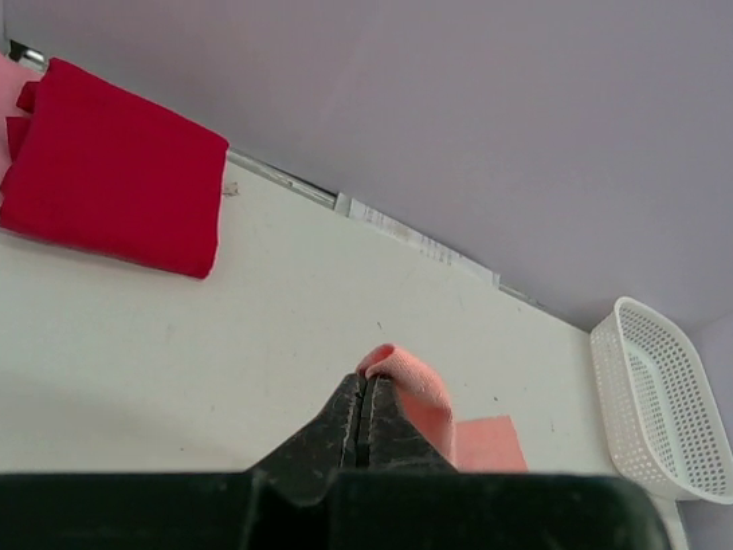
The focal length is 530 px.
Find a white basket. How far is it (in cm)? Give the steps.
Location: (669, 446)
Endpoints: (621, 298), (686, 500)
Size in the image = √((686 − 621)² + (500 − 298)²) = 212 px
Actual size ≈ 34.8 cm
Depth = focal length × actual size / size in the image = 530 × 34.8 / 212 = 87.0 cm
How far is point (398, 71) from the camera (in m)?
0.659
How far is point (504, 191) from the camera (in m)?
0.799
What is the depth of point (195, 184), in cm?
60.8
